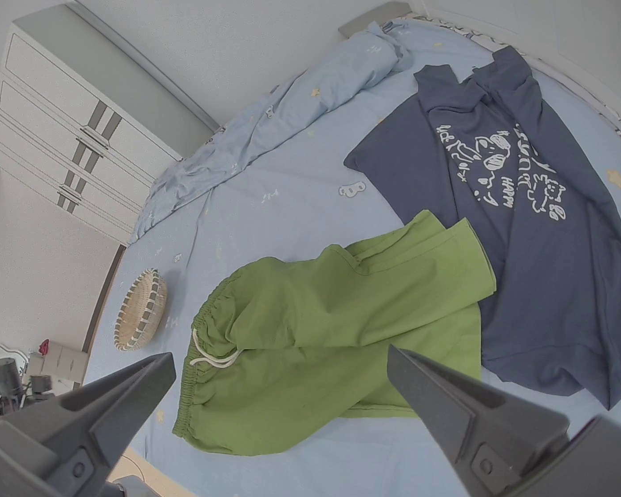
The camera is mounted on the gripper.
**Question:** i need the depth for pixel (202, 35)
**Answer:** 1030 millimeters from the camera.

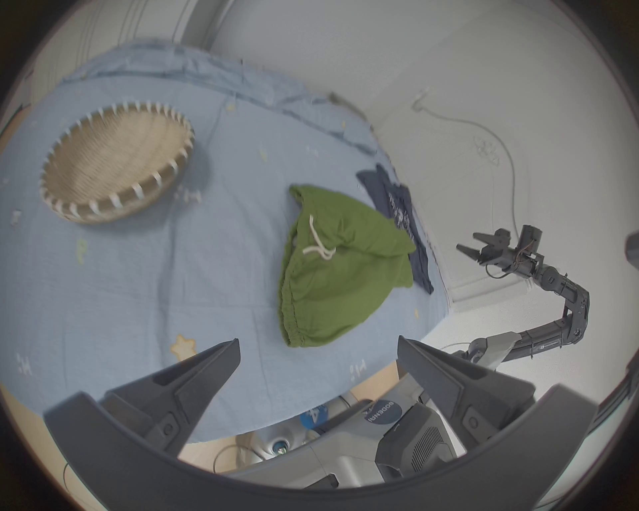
**Question:** i need the depth for pixel (380, 255)
**Answer:** 485 millimeters from the camera.

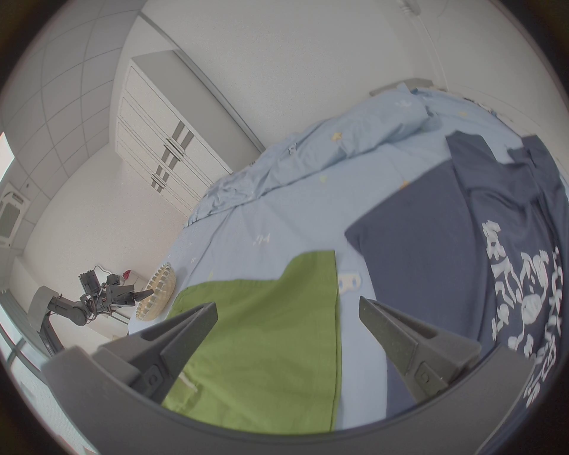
**Question:** i need the depth for pixel (150, 254)
**Answer:** 2278 millimeters from the camera.

